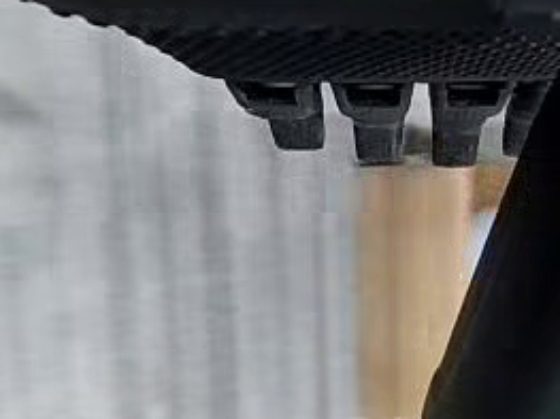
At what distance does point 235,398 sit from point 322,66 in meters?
0.706

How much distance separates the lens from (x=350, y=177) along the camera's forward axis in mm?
850

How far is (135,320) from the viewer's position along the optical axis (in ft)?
2.322

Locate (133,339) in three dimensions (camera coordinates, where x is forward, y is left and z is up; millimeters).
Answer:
(707, 142, -132)

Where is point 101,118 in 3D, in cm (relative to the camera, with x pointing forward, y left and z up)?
(67.9, 16.5, 8.8)

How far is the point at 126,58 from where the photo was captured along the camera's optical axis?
0.689m

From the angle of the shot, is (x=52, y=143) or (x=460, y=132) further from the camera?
(x=52, y=143)

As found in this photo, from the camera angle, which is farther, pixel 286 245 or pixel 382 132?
pixel 286 245

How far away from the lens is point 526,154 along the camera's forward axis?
0.062m

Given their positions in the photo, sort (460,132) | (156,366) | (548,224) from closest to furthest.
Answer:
(548,224) < (460,132) < (156,366)

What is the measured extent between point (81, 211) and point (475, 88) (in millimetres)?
584

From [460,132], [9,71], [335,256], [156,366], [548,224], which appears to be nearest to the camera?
[548,224]

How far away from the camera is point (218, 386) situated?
0.759 metres

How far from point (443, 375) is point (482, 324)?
0.038 ft

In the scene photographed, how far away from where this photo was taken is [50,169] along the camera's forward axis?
660 millimetres

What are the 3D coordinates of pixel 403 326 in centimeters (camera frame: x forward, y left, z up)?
(80.4, -15.6, -15.0)

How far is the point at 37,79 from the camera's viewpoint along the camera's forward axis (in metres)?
0.648

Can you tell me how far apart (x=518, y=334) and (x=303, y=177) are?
2.464ft

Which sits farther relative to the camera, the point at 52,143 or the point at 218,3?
the point at 52,143

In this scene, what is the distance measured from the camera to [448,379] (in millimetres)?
72

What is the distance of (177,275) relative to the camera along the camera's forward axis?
728 millimetres

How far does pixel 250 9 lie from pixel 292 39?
26mm

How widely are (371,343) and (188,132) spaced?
1.176 ft
